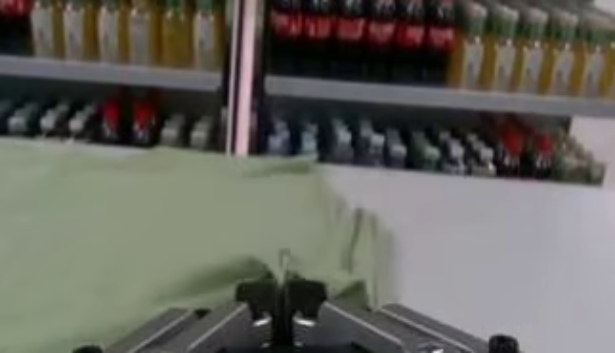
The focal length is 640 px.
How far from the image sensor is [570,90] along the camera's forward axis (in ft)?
4.954

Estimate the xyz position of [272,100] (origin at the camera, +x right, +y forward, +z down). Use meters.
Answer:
(-0.096, 1.697, -0.202)

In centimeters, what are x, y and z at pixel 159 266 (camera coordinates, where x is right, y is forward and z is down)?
(-10.2, 43.1, 6.2)

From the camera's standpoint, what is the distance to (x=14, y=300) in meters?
0.375

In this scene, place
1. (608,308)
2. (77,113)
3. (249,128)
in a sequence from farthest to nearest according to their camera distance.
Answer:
(77,113), (249,128), (608,308)

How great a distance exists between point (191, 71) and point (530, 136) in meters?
0.860

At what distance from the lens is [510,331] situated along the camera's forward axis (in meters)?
0.406

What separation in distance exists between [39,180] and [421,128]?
50.32 inches

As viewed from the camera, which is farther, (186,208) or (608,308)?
(186,208)

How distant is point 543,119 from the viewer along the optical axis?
5.772 ft

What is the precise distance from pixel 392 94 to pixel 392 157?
156 millimetres

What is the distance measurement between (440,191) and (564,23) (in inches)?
39.70

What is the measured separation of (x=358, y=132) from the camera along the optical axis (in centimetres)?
159.9

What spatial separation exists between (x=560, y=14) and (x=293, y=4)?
0.619 meters

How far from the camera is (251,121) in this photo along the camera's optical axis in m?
1.393

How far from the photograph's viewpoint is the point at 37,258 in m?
0.426

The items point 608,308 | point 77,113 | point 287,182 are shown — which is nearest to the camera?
point 608,308

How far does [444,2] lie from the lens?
1.445 m

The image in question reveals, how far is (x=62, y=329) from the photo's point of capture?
0.351 meters

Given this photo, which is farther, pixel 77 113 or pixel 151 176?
pixel 77 113

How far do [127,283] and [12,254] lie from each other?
0.092 metres

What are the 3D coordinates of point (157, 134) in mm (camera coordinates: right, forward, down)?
(-363, 1527, -100)
